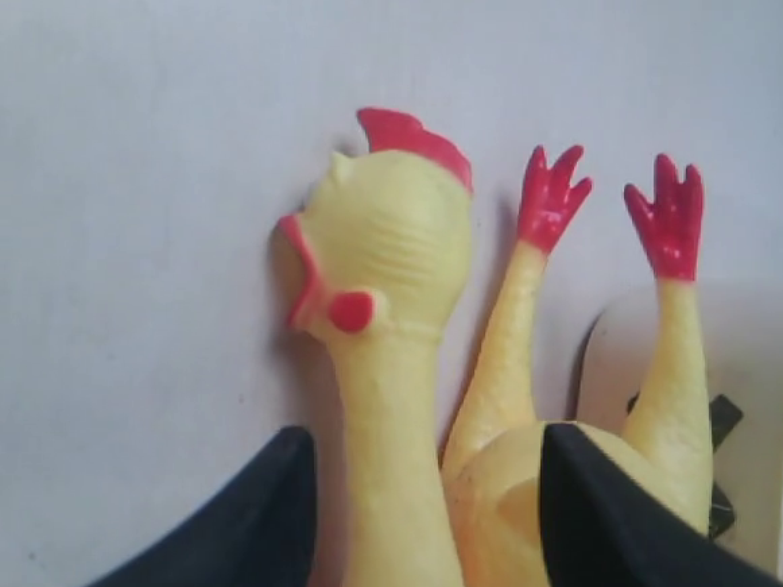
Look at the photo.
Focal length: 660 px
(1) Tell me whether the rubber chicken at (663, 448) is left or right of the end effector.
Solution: Right
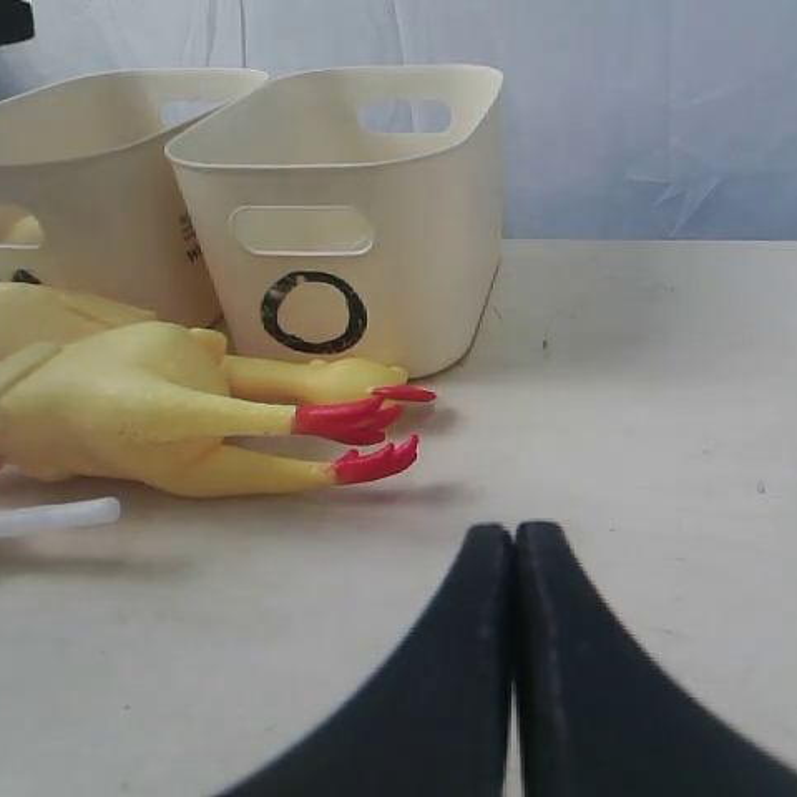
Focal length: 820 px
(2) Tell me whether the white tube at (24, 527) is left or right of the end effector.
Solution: Left
